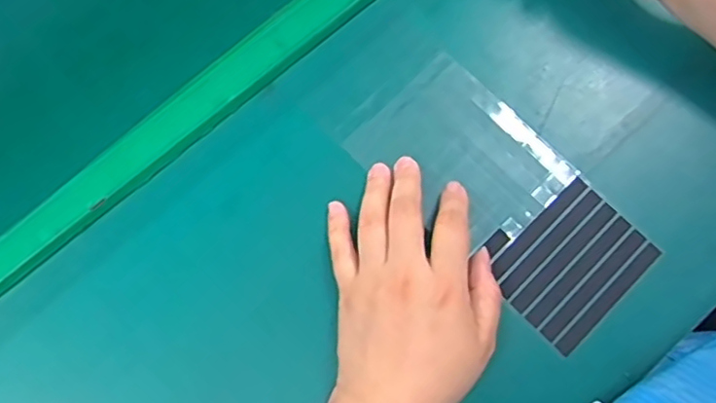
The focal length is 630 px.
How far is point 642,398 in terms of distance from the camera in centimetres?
32.0

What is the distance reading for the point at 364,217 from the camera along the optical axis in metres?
0.370

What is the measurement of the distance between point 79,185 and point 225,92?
0.105 m

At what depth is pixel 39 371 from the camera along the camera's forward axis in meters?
0.380

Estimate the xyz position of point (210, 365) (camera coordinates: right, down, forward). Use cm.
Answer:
(-9.2, 10.2, 39.0)

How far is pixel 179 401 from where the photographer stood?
1.259 feet

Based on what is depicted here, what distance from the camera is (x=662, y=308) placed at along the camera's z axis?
383mm

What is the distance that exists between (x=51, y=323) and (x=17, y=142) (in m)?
0.117

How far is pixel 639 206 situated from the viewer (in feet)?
1.307

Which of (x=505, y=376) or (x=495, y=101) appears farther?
(x=495, y=101)

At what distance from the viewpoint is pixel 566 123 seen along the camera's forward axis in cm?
41.3

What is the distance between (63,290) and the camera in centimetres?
38.9

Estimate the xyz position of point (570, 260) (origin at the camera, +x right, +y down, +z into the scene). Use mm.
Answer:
(134, 37, 396)

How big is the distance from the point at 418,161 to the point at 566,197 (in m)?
0.097

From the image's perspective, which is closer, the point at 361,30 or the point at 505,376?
the point at 505,376

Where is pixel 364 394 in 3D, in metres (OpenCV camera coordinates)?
(0.003, 0.103, 0.336)

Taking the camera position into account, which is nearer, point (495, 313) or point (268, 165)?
point (495, 313)

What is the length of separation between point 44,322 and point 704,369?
14.90 inches

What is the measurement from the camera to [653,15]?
16.19 inches

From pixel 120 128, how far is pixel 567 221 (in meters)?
0.292

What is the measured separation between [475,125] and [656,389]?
0.621ft
